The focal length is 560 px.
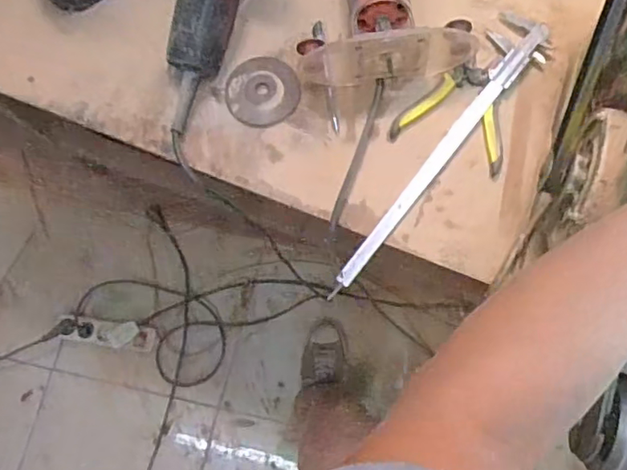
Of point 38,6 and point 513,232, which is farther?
point 38,6

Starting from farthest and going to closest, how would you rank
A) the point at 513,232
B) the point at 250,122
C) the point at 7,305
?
the point at 7,305, the point at 250,122, the point at 513,232

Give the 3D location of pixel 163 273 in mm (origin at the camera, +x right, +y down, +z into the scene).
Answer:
(-344, 91, 1382)

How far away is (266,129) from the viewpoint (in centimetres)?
66.8

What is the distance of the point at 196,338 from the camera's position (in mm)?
1332

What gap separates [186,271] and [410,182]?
87.0 centimetres

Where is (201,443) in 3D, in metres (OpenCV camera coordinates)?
(-0.239, 0.465, 1.293)

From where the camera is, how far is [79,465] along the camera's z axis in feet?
4.251

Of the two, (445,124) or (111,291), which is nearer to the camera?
(445,124)

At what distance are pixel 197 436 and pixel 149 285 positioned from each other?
1.199 ft

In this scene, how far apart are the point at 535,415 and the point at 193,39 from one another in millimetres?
567

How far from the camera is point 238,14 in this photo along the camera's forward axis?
698mm

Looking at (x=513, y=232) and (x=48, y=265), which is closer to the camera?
(x=513, y=232)

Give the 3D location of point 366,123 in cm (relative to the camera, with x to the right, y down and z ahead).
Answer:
(6.5, -13.2, 65.1)

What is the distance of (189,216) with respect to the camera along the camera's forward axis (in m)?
1.392

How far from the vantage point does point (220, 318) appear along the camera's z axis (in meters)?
1.334

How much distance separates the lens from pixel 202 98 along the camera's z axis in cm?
67.9

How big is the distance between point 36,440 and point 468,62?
1231mm

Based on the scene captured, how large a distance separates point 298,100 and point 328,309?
683 millimetres

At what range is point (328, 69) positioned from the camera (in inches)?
26.03

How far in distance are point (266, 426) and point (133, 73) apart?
2.744 ft

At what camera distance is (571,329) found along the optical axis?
9.79 inches

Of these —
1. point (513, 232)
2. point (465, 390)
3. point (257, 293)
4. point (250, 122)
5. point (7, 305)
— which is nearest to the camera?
point (465, 390)
